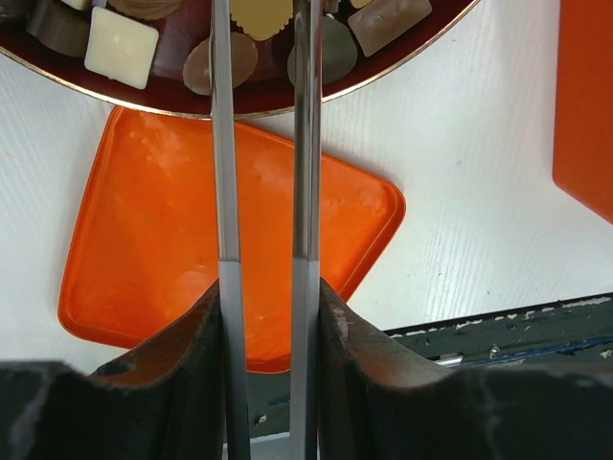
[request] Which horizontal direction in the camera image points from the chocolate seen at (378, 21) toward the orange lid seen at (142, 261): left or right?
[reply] left
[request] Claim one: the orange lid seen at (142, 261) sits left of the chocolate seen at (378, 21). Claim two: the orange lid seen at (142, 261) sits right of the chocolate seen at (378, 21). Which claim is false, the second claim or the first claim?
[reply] the second claim
